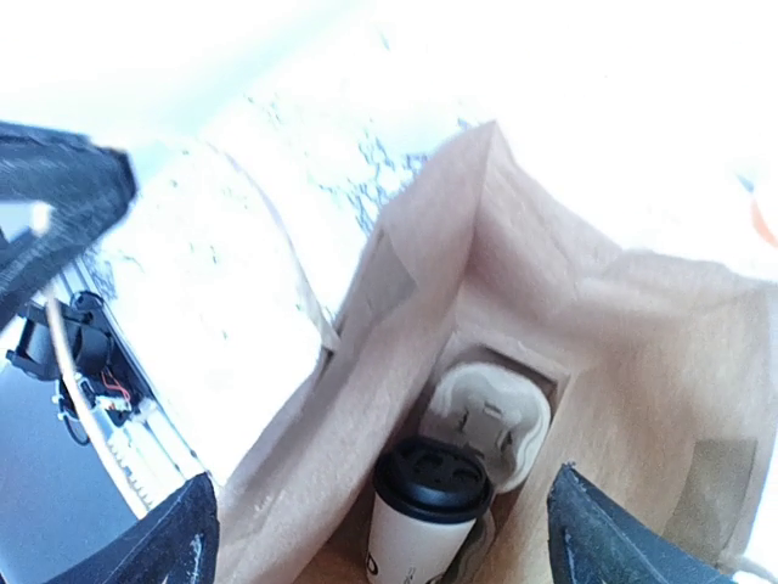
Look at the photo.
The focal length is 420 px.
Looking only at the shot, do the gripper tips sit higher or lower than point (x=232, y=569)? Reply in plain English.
The gripper tips are higher in the shot.
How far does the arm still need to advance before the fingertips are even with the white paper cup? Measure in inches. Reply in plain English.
4.2 in.
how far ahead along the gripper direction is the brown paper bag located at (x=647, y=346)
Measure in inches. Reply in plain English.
The brown paper bag: 3.6 in.
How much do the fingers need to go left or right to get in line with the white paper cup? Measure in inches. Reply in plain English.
1.4 in right or so.
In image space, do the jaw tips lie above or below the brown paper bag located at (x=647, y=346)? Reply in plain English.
In the frame, the jaw tips are below the brown paper bag located at (x=647, y=346).
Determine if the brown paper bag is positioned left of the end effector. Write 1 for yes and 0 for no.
0
